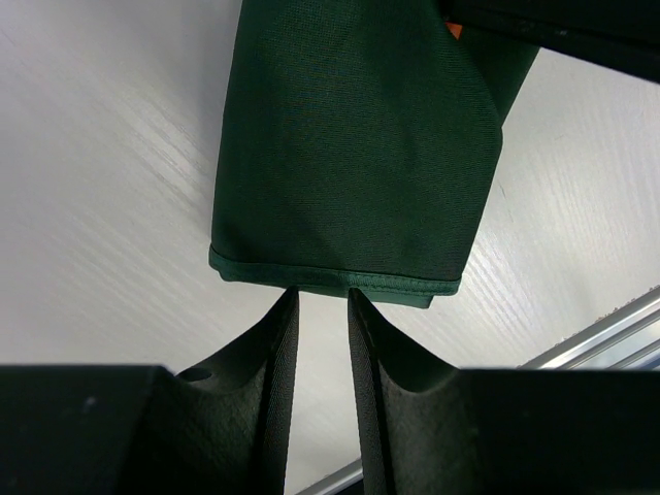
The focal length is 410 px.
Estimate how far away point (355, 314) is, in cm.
12.0
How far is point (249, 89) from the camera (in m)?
0.117
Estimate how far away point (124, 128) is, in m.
0.132
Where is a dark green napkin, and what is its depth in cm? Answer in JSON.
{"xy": [361, 146], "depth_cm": 12.7}
